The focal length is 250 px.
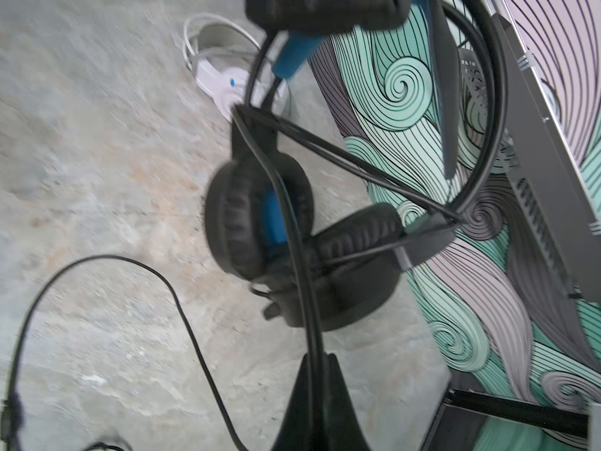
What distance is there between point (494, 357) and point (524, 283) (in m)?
0.215

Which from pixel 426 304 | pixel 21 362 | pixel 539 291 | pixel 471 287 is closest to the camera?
pixel 21 362

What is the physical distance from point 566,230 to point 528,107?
16.6 cm

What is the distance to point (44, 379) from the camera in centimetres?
29.7

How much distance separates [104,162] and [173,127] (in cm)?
11.6

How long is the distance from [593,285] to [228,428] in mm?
541

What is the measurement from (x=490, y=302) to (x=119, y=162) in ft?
2.559

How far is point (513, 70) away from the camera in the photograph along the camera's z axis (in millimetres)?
312

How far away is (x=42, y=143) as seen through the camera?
34.8cm

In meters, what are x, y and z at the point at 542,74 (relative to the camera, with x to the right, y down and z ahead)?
(0.409, -0.240, 0.396)

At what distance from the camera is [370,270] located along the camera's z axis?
0.528 feet

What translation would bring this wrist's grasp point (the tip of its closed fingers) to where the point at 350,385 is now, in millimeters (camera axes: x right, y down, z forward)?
(96, 248, 407)

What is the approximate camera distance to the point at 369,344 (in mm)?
555

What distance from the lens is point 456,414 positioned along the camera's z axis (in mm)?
661

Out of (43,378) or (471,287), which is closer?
(43,378)

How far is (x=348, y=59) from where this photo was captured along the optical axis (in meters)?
0.642

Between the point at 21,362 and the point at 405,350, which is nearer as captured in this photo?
the point at 21,362

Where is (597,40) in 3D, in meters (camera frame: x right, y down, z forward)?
(0.444, -0.259, 0.342)

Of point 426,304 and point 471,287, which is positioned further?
point 426,304

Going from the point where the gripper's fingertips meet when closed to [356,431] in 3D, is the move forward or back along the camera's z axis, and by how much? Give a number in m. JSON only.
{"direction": "back", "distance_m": 0.032}

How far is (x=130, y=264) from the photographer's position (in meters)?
0.364

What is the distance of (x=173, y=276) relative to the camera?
1.271 ft

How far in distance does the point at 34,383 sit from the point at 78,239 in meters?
0.149

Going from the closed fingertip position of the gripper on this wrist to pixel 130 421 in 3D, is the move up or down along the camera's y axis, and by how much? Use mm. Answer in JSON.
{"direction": "down", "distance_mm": 171}

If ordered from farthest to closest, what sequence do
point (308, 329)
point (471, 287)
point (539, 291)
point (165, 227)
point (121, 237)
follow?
1. point (471, 287)
2. point (539, 291)
3. point (165, 227)
4. point (121, 237)
5. point (308, 329)

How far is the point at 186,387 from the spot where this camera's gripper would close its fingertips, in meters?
0.348

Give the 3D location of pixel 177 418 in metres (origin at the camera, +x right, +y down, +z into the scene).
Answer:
(-0.159, 0.237, 0.348)
